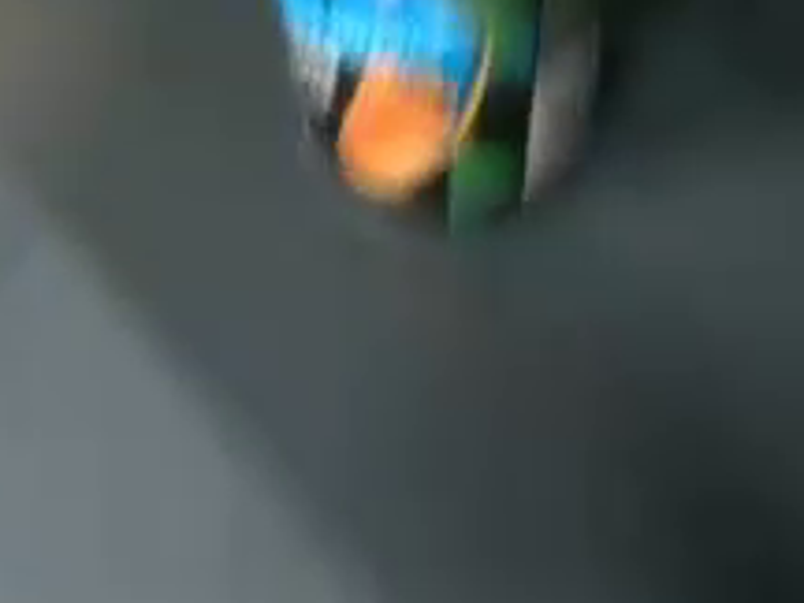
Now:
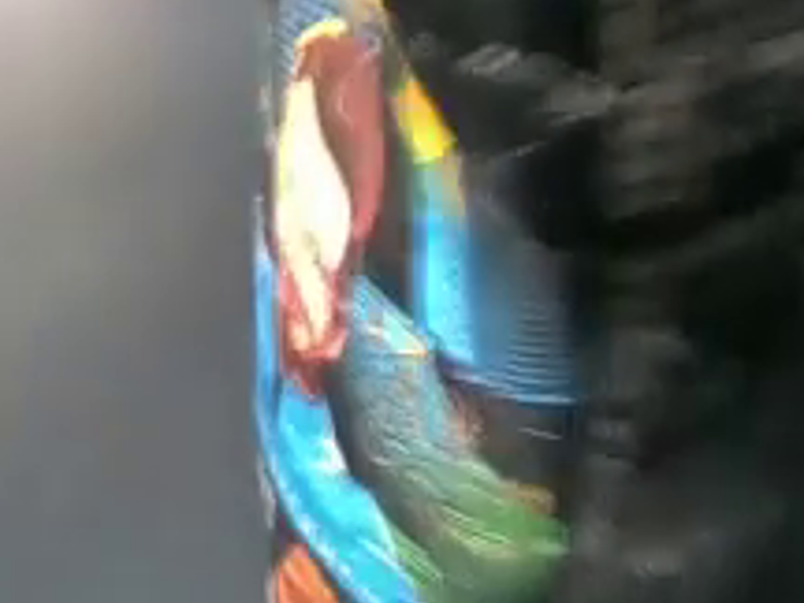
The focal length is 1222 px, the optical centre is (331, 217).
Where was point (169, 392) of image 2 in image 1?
[174, 84]
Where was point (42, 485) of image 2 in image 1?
[105, 159]
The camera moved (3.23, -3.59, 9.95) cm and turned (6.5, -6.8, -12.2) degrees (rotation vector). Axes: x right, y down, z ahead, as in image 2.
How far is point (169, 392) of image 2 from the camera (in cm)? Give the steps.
Match in image 1: (174, 84)
Lens distortion: small
With the camera's turn undone = (174, 84) rotated by (-6.5, 6.8, 12.2) degrees = (336, 208)
Parallax in y = 208 - 392 = -184 px
Pixels from centre = 208 - 217 = -9 px
Depth = (focal length * move down - pixels from centre * move ahead) / parallax = (1222 * (-3.59) - (-9) * 9.95) / (-184) = (-4386.98 - (-89.55)) / (-184) = -4297.43 / (-184) = 23.4 cm
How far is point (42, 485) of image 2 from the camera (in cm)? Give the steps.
Match in image 1: (105, 159)
Lens distortion: small
With the camera's turn undone = (105, 159) rotated by (-6.5, 6.8, 12.2) degrees = (254, 266)
Parallax in y = 266 - 485 = -219 px
Pixels from centre = 266 - 217 = 49 px
Depth = (focal length * move down - pixels from centre * move ahead) / parallax = (1222 * (-3.59) - 49 * 9.95) / (-219) = (-4386.98 - 487.55) / (-219) = -4874.53 / (-219) = 22.3 cm
